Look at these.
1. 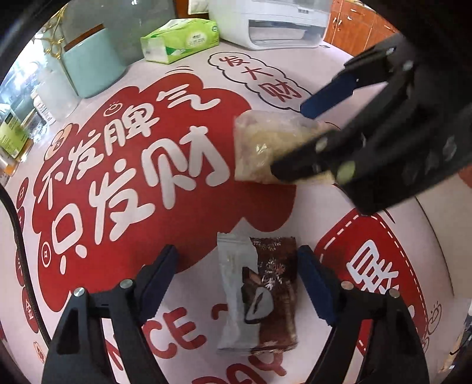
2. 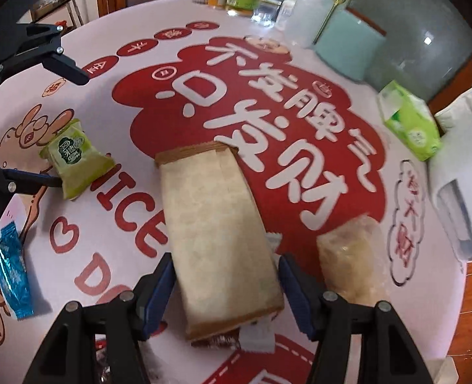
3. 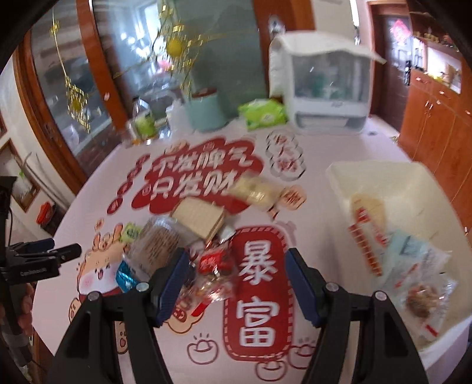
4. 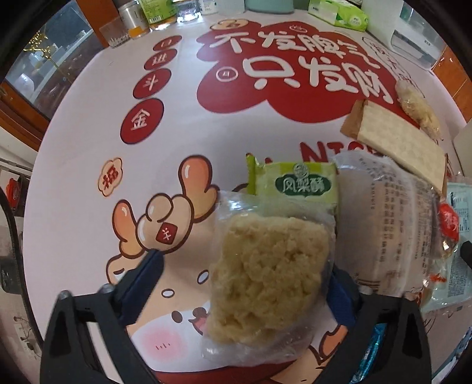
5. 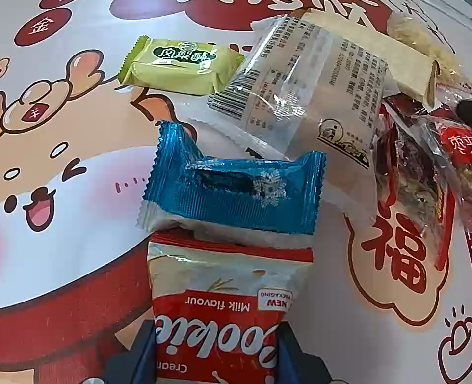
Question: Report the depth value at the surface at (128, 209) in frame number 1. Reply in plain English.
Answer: The surface at (128, 209) in frame number 1 is at a depth of 127 millimeters.

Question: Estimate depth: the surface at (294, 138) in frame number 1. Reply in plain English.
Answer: The estimated depth of the surface at (294, 138) in frame number 1 from the camera is 117 millimeters.

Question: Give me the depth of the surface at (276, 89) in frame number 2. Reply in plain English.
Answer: The depth of the surface at (276, 89) in frame number 2 is 205 millimeters.

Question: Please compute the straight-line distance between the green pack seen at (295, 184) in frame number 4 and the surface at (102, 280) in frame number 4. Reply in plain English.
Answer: The direct distance between the green pack seen at (295, 184) in frame number 4 and the surface at (102, 280) in frame number 4 works out to 172 millimeters.

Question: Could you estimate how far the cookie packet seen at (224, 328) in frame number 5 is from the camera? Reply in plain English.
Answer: The cookie packet seen at (224, 328) in frame number 5 has a depth from the camera of 96 millimeters.

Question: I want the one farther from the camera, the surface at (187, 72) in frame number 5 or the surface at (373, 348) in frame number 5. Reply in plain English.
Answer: Of the surface at (187, 72) in frame number 5 and the surface at (373, 348) in frame number 5, the one with the larger depth is the surface at (187, 72) in frame number 5.

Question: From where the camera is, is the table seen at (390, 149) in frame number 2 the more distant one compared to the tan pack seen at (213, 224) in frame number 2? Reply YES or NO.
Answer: YES.

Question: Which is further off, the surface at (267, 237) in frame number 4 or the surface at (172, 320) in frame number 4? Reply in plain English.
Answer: Of the surface at (267, 237) in frame number 4 and the surface at (172, 320) in frame number 4, the one farther from the camera is the surface at (172, 320) in frame number 4.

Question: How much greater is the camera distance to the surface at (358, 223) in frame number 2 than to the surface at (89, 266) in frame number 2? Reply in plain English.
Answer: The surface at (358, 223) in frame number 2 is more remote from the camera than the surface at (89, 266) in frame number 2 by 32 millimeters.

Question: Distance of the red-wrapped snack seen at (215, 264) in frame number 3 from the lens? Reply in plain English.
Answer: From where the picture was taken, the red-wrapped snack seen at (215, 264) in frame number 3 is about 219 millimeters away.

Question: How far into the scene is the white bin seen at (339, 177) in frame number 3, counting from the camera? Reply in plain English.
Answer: In camera coordinates, the white bin seen at (339, 177) in frame number 3 has a depth of 241 millimeters.

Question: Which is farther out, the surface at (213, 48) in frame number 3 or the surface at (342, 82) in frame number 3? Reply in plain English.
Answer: Ranking the surface at (213, 48) in frame number 3 and the surface at (342, 82) in frame number 3 by depth, the farther comes out as the surface at (213, 48) in frame number 3.

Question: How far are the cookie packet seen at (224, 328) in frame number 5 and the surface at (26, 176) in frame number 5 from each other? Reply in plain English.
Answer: The direct distance between the cookie packet seen at (224, 328) in frame number 5 and the surface at (26, 176) in frame number 5 works out to 128 millimeters.

